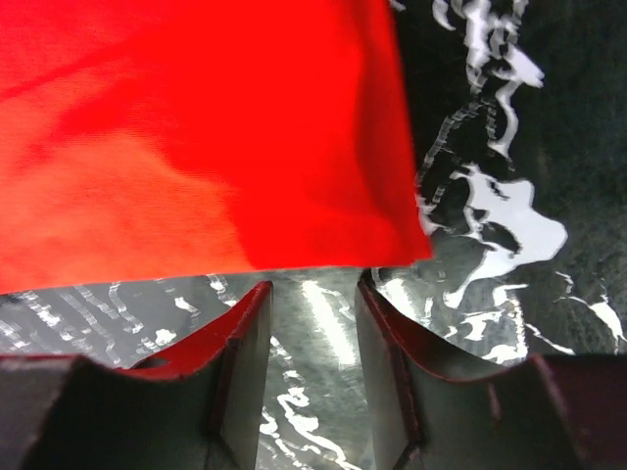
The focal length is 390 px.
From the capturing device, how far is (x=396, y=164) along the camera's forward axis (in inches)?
4.34

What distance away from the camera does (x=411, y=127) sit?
0.340 feet

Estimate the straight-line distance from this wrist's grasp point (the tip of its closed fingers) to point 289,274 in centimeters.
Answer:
1.5

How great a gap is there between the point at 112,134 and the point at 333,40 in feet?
0.288

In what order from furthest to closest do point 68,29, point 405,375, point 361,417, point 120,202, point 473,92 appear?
point 361,417, point 120,202, point 68,29, point 473,92, point 405,375

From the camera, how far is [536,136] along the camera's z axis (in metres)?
0.095

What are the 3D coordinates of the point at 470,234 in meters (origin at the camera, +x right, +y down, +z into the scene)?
(0.048, -0.001, 0.119)

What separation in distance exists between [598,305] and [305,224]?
0.322 ft

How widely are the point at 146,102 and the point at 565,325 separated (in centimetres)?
15.8

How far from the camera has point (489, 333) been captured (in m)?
0.145

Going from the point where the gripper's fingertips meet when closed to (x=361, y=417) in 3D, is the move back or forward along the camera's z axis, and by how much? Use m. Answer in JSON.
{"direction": "forward", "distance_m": 0.075}

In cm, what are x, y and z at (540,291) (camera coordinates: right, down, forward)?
(7.3, 1.7, 12.4)

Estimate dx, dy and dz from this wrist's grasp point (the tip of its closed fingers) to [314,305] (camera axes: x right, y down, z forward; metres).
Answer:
(0.001, 0.009, 0.019)

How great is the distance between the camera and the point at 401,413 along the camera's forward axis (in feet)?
0.228

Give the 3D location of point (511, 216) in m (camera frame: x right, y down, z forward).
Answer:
(0.057, -0.006, 0.111)

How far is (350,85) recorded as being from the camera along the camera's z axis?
3.89 inches

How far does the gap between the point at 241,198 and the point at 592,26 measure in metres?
0.105

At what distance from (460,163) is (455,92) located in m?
0.020

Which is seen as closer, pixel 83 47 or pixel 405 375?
pixel 405 375

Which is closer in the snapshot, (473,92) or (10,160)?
(473,92)

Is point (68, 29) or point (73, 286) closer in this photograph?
point (68, 29)

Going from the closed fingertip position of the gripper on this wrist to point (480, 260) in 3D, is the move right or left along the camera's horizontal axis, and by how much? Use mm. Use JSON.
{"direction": "right", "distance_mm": 55}

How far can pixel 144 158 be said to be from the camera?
0.445 feet

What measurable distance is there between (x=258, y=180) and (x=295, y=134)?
0.075 ft

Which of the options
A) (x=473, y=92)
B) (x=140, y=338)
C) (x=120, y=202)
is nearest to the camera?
(x=473, y=92)

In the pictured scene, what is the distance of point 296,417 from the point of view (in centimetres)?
25.5

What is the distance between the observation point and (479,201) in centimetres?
11.1
